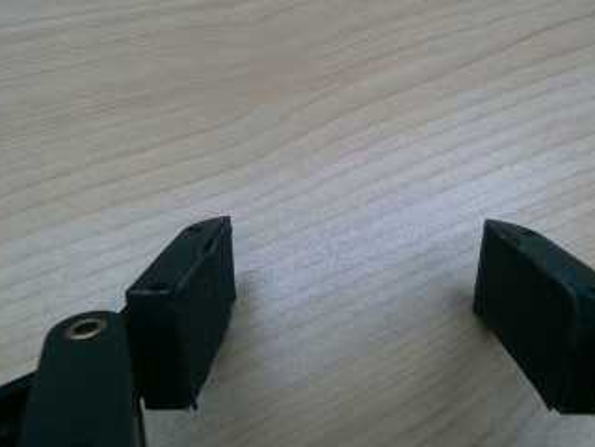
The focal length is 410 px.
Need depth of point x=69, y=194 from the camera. 12.6 cm
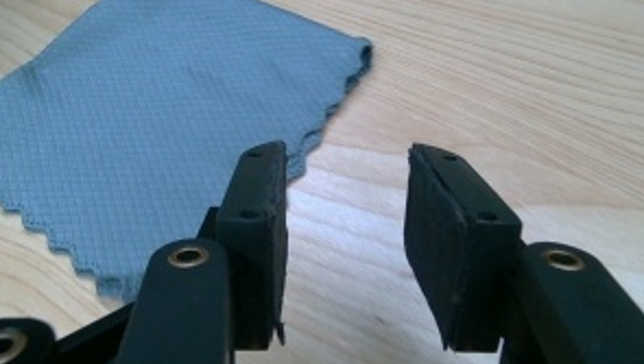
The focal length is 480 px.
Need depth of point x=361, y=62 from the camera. 18.6 cm
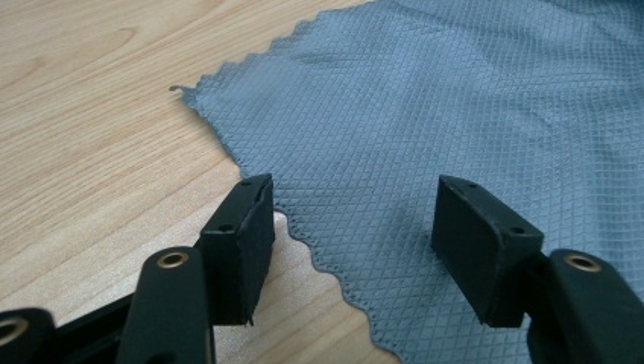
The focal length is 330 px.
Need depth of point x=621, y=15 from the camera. 17.1 cm
